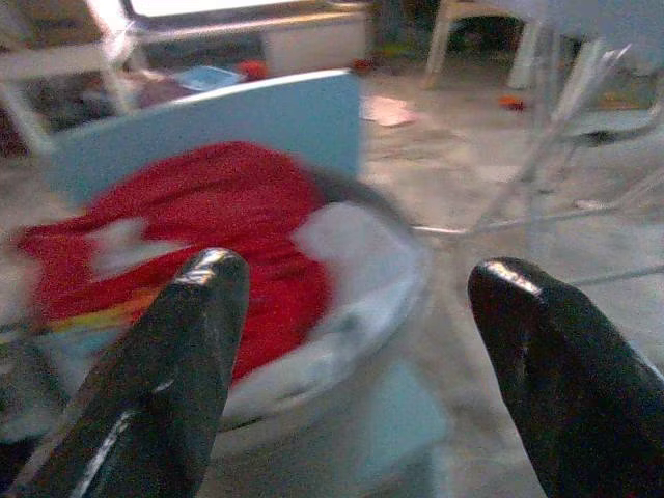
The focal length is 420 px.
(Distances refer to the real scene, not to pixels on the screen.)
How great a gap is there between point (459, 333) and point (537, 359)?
3.096 ft

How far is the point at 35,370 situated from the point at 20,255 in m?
0.103

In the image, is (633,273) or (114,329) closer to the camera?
(114,329)

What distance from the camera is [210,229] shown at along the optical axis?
0.342 metres

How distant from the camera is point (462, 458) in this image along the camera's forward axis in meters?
0.786

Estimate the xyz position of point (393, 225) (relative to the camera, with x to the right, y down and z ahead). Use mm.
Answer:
(49, -19, 352)

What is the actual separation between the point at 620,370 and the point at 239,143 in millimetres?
430

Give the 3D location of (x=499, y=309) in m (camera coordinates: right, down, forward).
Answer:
(0.035, 0.013, 0.088)

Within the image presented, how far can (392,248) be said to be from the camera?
1.067 feet

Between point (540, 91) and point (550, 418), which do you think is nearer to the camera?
point (550, 418)

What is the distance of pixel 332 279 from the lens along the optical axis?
1.063 feet

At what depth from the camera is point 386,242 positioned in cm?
33.4

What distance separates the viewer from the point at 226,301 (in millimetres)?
85

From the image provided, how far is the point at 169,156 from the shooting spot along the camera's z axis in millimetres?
466

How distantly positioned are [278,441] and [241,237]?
164mm

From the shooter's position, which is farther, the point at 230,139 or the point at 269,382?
the point at 230,139

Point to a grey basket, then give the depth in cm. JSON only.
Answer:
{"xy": [363, 343], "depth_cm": 26.2}

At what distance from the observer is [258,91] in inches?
19.10
